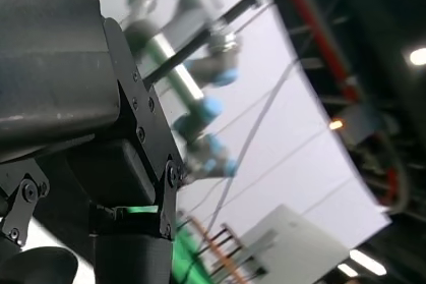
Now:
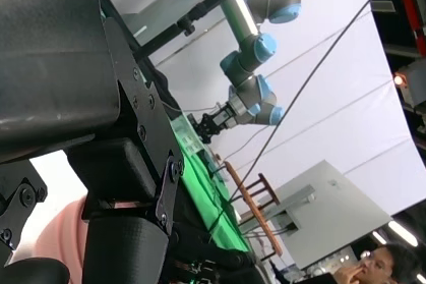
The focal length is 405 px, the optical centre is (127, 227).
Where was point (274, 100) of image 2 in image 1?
[226, 154]
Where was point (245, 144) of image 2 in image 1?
[205, 197]
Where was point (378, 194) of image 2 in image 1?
[337, 230]
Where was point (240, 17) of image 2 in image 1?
[183, 85]
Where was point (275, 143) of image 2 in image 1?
[232, 193]
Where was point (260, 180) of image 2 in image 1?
[224, 230]
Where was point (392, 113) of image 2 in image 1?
[336, 154]
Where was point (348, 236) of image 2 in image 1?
[316, 273]
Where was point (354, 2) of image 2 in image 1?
[283, 63]
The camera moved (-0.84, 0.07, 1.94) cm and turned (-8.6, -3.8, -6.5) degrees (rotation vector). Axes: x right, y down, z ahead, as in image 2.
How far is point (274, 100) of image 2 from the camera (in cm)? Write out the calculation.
Match in image 1: (226, 154)
Lens distortion: small
Corrected for the turn = (226, 154) rotated by (8.6, 3.8, 6.5) degrees = (271, 101)
Disparity in x = 271 − 274 = -3 px, too small to triangulate
Depth by eye ≈ 154.1 cm
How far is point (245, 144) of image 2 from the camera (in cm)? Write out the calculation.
Match in image 1: (205, 197)
Lens distortion: small
Corrected for the turn = (205, 197) rotated by (8.6, 3.8, 6.5) degrees = (242, 145)
Disparity in x = 242 − 245 = -3 px, too small to triangulate
Depth by eye ≈ 217.2 cm
